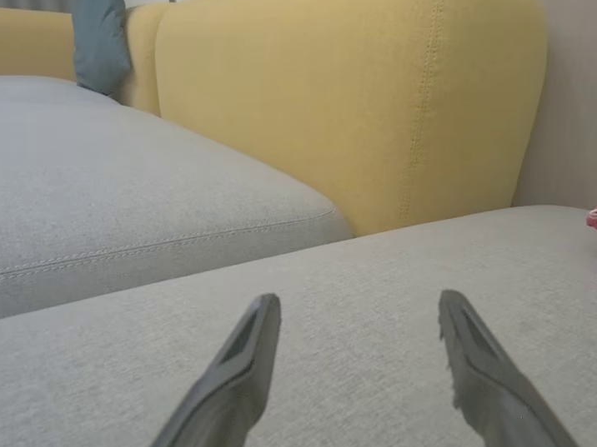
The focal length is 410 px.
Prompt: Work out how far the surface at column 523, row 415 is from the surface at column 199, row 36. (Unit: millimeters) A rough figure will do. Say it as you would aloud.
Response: one thousand one hundred sixty-seven millimetres

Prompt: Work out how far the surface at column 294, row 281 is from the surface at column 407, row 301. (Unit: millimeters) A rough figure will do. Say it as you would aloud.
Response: seventy-nine millimetres

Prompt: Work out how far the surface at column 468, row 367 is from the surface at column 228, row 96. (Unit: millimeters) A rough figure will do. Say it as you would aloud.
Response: nine hundred sixty-eight millimetres

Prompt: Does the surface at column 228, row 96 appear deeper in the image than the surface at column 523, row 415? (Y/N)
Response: Y

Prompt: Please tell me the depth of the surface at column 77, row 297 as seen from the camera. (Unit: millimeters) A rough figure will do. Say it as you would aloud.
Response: four hundred three millimetres

